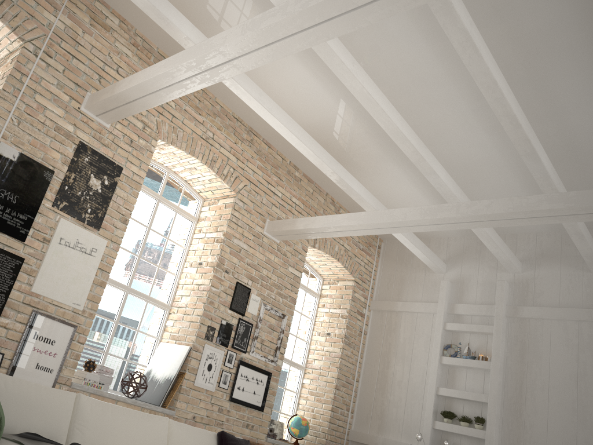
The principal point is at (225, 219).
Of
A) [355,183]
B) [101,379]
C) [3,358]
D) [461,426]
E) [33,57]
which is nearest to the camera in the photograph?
[3,358]

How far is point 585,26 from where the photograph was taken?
14.7ft

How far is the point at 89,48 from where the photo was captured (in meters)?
5.61

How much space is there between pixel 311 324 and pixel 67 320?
16.8 ft

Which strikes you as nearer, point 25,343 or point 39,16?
point 25,343

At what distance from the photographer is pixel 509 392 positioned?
7299 mm

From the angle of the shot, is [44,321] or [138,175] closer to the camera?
[44,321]

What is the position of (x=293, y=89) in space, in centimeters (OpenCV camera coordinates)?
(84, -160, 635)

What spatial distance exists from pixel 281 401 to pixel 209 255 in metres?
3.16

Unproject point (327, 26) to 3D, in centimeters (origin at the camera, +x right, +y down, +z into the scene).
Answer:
(70, -132, 354)

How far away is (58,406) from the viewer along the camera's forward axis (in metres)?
3.68

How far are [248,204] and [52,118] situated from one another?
2.98 m

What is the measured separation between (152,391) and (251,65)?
13.1 ft

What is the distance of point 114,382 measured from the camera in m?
6.30

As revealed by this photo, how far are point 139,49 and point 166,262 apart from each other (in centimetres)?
275

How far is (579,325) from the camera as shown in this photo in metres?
7.08

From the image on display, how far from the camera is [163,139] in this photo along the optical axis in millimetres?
6234

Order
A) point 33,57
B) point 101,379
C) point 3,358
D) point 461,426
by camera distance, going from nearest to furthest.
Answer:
point 3,358
point 33,57
point 101,379
point 461,426

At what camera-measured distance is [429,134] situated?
6.45 metres

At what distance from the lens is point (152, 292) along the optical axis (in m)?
6.80

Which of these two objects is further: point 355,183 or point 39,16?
point 355,183

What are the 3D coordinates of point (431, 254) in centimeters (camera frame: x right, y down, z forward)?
(333, 56, 837)

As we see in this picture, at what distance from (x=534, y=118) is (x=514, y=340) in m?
3.52
